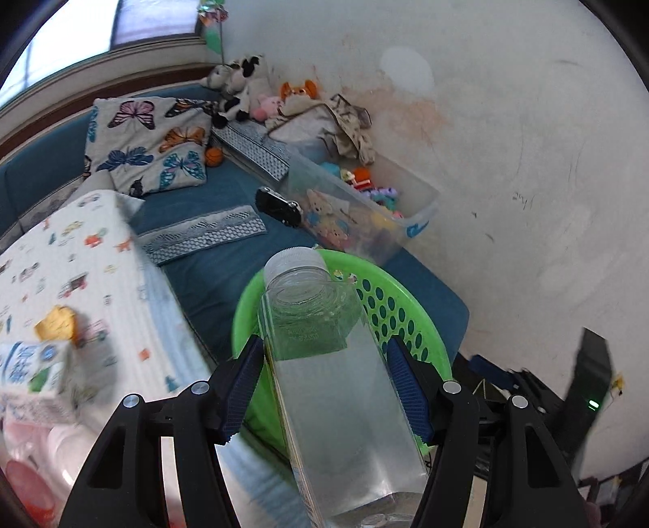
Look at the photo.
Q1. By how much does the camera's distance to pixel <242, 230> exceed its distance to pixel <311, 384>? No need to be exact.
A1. 25 in

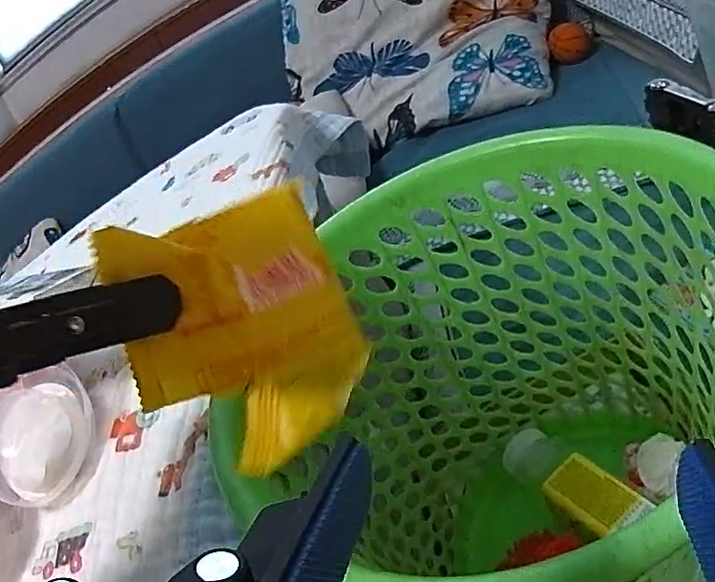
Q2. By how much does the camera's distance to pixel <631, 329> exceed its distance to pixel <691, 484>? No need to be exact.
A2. 10 in

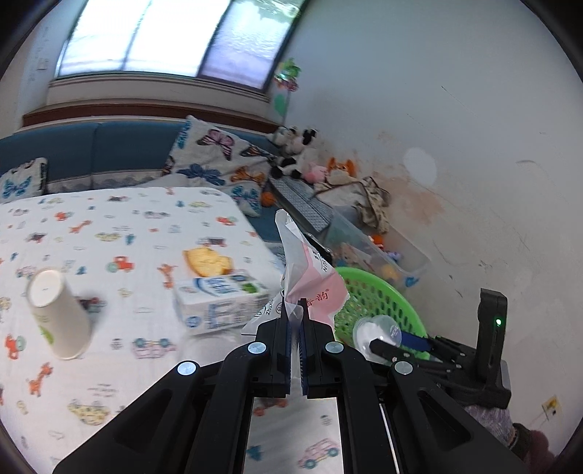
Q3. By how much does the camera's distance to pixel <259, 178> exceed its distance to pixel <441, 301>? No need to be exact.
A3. 17 in

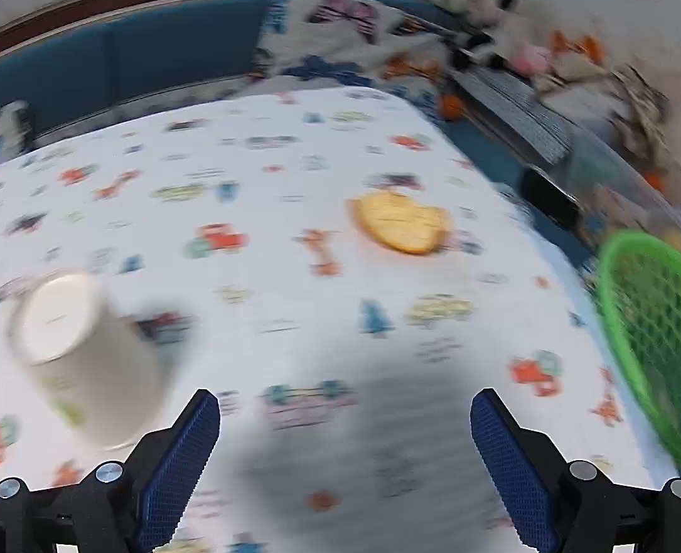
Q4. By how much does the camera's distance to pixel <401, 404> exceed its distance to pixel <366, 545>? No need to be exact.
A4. 2 in

